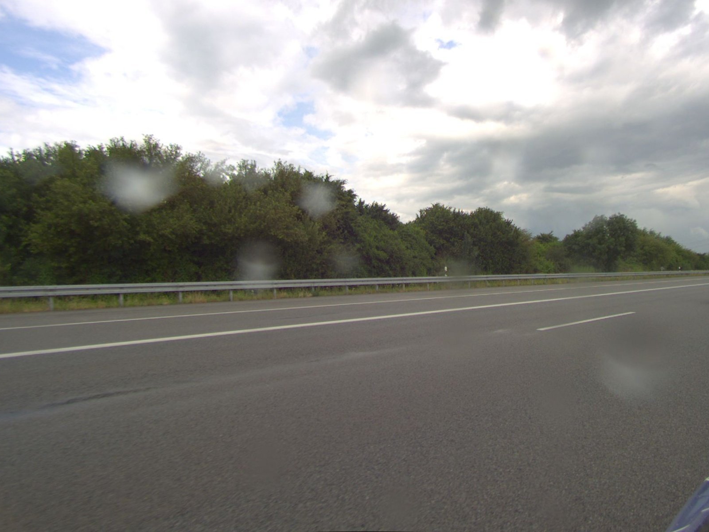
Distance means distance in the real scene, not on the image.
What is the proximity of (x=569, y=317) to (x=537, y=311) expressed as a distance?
4.59ft

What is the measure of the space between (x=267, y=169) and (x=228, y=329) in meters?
24.8

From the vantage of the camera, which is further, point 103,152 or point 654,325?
point 103,152

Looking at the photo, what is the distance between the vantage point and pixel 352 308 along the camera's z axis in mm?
13877

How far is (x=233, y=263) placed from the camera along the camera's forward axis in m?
27.1

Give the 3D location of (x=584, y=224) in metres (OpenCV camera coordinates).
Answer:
(35.15, -6.06, 66.02)

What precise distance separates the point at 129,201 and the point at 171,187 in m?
2.35

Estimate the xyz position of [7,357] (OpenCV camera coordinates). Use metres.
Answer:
(-5.25, 1.34, 6.84)

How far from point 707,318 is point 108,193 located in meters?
24.2

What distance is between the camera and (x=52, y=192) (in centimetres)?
2165

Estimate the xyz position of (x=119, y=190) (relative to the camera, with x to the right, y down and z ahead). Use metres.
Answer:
(-11.29, -3.48, 21.46)

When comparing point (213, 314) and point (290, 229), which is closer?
point (213, 314)

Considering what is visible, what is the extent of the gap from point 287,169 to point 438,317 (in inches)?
910

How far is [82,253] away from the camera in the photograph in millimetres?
23299

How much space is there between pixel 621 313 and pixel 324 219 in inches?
888

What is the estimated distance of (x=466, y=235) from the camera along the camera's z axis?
1662 inches

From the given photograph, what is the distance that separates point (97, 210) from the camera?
21.3 metres

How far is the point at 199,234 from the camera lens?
1005 inches

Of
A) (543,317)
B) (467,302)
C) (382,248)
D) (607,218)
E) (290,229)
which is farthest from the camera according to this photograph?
(607,218)

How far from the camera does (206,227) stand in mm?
25464

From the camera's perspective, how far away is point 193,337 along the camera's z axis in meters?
8.63

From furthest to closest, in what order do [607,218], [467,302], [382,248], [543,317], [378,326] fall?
[607,218] > [382,248] > [467,302] > [543,317] > [378,326]

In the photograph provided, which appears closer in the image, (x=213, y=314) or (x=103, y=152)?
(x=213, y=314)
